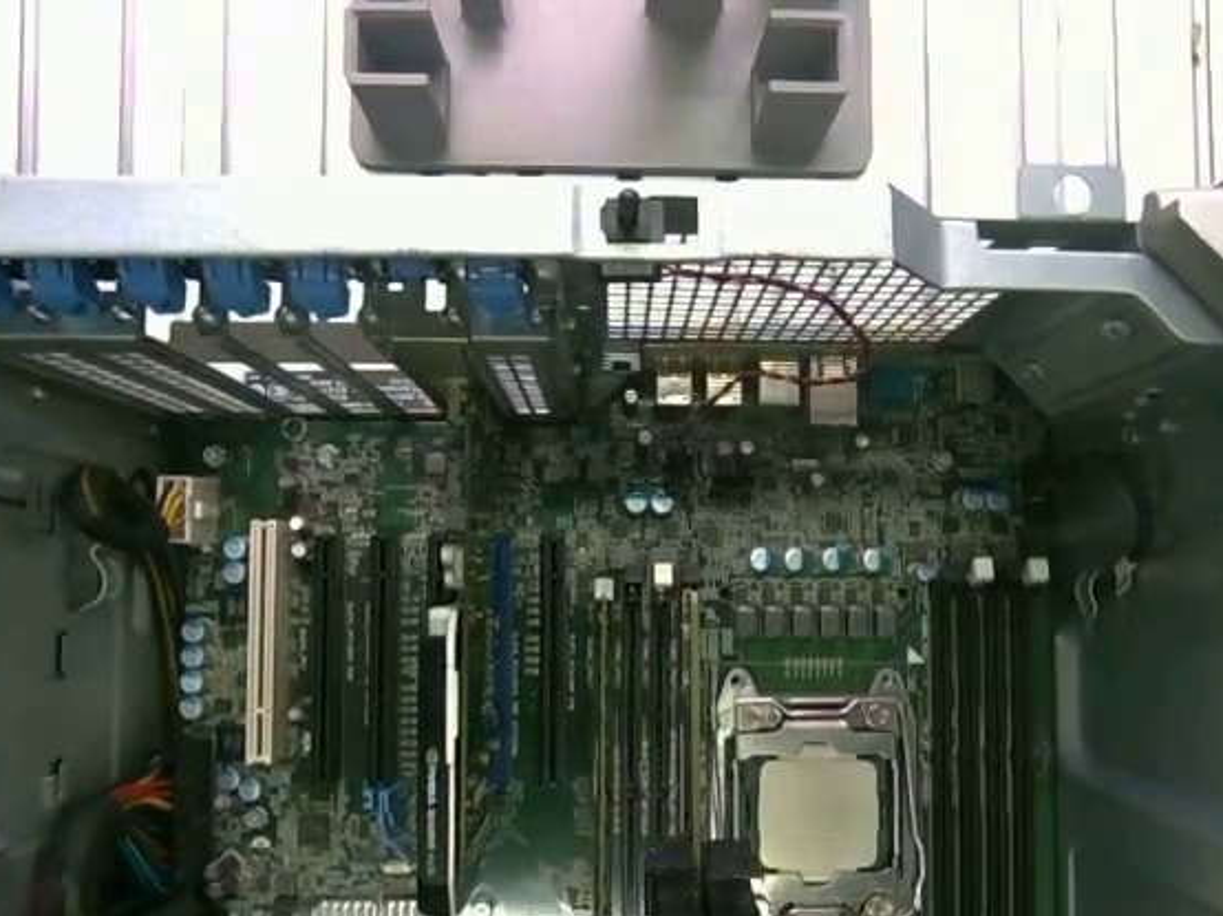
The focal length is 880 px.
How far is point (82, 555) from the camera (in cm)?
27.1
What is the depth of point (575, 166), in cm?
34.5
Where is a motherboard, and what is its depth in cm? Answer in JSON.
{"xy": [475, 755], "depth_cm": 26.3}
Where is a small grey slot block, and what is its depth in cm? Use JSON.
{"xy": [396, 65], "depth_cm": 32.2}
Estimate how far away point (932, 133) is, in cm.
35.5
